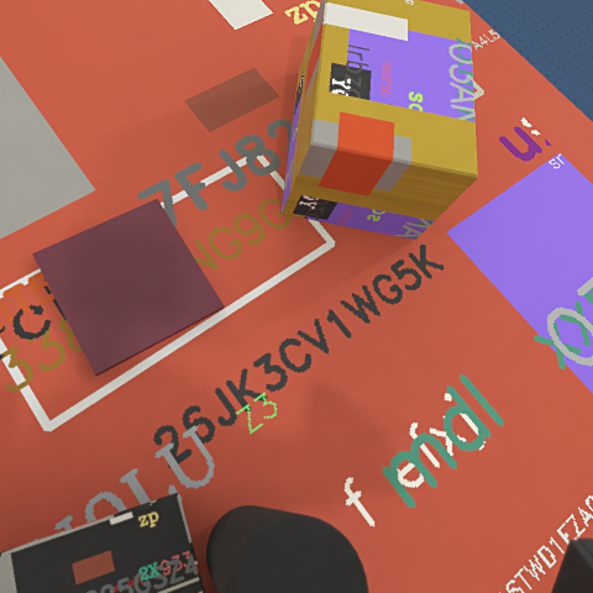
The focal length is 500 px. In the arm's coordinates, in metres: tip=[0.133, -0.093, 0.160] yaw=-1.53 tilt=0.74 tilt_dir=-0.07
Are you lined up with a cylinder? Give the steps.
Cylinder: pixel (281, 554)
Where the gripper would land if it went straight down: (188, 524)
Error right in the picture ≈ 0.017 m
Error up in the picture ≈ -0.002 m
Picture right, in the arm's axes = (cos(yaw), sin(yaw)) = (cos(-1.53), sin(-1.53)) = (0.041, -0.999)
Picture up, in the arm's axes = (-sin(yaw), cos(yaw)) = (0.999, 0.041)
Move = error right × picture right + error up × picture up = 0.017 × (0.041, -0.999) + (-0.002) × (0.999, 0.041) = (-0.001, -0.017) m
Target = tip + move = (0.133, -0.093) + (-0.001, -0.017) = (0.132, -0.110) m
Distance to move = √((-0.001)² + (-0.017)²) = 0.017 m
Lined up (within 0.02 m)? 0.017 < 0.02, so yes
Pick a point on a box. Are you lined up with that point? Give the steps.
Box: pixel (383, 116)
Where the gripper would land if it went straight down: (188, 524)
Error right in the picture ≈ 0.063 m
Error up in the picture ≈ 0.139 m
Picture right, in the arm's axes = (cos(yaw), sin(yaw)) = (cos(-1.53), sin(-1.53)) = (0.041, -0.999)
Picture up, in the arm's axes = (-sin(yaw), cos(yaw)) = (0.999, 0.041)
Move = error right × picture right + error up × picture up = 0.063 × (0.041, -0.999) + 0.139 × (0.999, 0.041) = (0.141, -0.057) m
Target = tip + move = (0.133, -0.093) + (0.141, -0.057) = (0.274, -0.150) m
Distance to move = √(0.141² + (-0.057)²) = 0.152 m
Lined up (within 0.02 m)? 0.152 ≥ 0.02, so no
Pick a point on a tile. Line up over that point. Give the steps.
Tile: pixel (126, 284)
Where the gripper would land if it went straight down: (188, 524)
Error right in the picture ≈ -0.029 m
Error up in the picture ≈ 0.086 m
Picture right, in the arm's axes = (cos(yaw), sin(yaw)) = (cos(-1.53), sin(-1.53)) = (0.041, -0.999)
Picture up, in the arm's axes = (-sin(yaw), cos(yaw)) = (0.999, 0.041)
Move = error right × picture right + error up × picture up = -0.029 × (0.041, -0.999) + 0.086 × (0.999, 0.041) = (0.085, 0.032) m
Target = tip + move = (0.133, -0.093) + (0.085, 0.032) = (0.218, -0.061) m
Distance to move = √(0.085² + 0.032²) = 0.091 m
Lined up before moving (within 0.02 m)? 0.091 ≥ 0.02, so no
